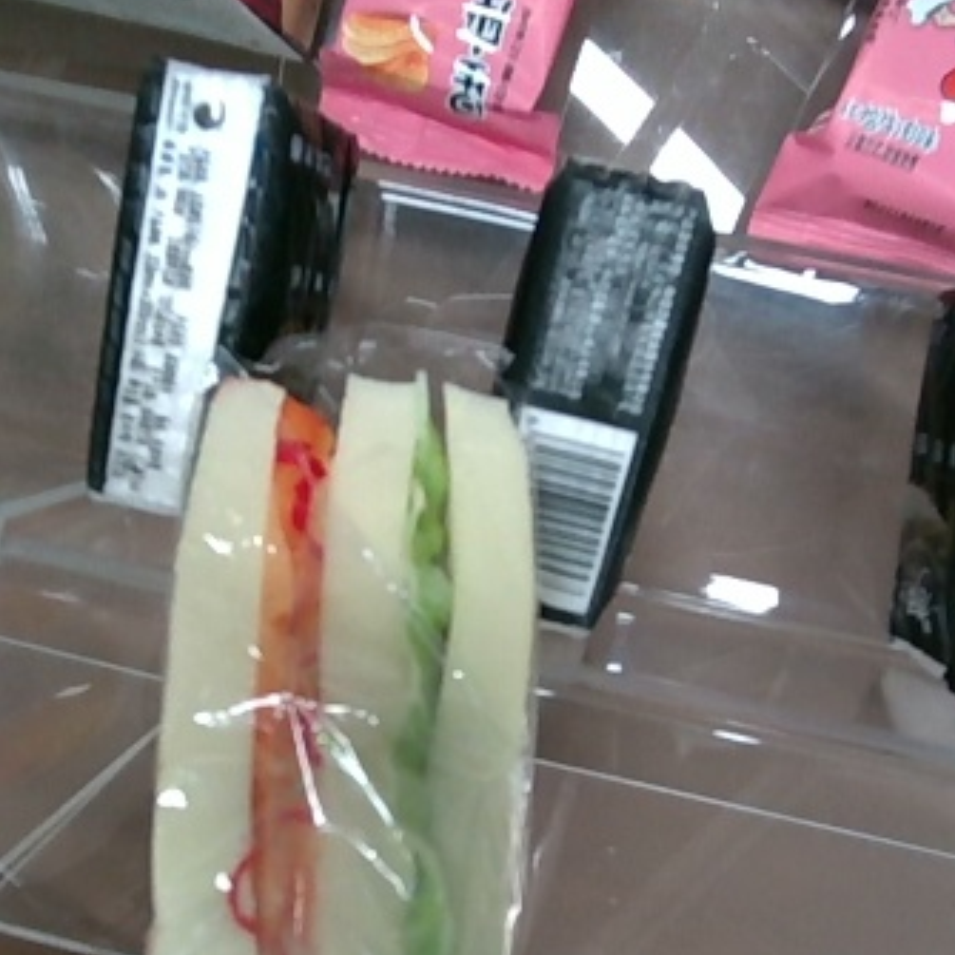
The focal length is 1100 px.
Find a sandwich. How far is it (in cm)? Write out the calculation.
Pixel: (340, 788)
Edge pixels: (156, 844), (520, 865)
Size in pixels = sqrt((520 - 156)**2 + (865 - 844)**2) = 365 px
Actual size ~ 4.5 cm
Distance from the camera = focal length * actual size / size in pixels = 1100 * 4.5 / 365 = 13.6 cm
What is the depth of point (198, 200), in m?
0.181
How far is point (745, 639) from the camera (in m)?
0.326
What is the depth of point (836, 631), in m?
0.322
